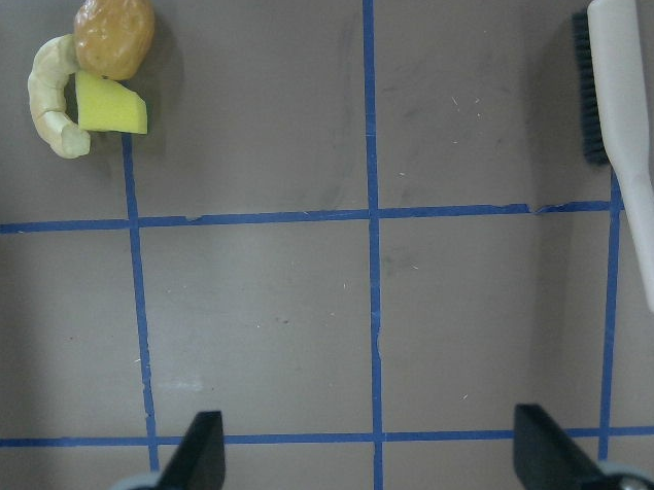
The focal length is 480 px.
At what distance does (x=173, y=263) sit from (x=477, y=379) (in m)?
0.34

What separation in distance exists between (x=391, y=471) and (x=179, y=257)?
320mm

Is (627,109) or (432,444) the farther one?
(432,444)

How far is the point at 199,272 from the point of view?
0.49 metres

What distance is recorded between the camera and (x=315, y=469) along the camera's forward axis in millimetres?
515

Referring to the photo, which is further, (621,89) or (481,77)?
(481,77)

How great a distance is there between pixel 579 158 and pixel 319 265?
0.27 meters

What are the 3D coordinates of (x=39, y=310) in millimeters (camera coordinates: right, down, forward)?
(-301, 69, 501)

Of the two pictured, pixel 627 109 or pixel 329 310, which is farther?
pixel 329 310

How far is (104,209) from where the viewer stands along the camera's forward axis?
0.48 meters

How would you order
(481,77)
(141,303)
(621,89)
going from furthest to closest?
(141,303), (481,77), (621,89)

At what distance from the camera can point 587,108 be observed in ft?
1.48

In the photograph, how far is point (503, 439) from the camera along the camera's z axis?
50.2 centimetres

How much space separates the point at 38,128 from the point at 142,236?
13.7 centimetres

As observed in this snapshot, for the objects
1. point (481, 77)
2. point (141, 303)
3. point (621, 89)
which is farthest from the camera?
point (141, 303)

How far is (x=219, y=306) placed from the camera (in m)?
0.49

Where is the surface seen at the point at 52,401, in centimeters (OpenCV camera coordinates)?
(-29.7, 17.0, 51.5)

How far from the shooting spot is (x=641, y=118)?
0.41 metres

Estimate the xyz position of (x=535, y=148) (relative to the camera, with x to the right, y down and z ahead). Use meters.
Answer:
(0.200, -0.093, 0.459)

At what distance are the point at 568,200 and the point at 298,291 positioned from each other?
280 millimetres

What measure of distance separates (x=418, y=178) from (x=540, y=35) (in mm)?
172

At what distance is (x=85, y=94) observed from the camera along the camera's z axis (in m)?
0.44

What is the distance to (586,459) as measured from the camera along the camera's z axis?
113mm
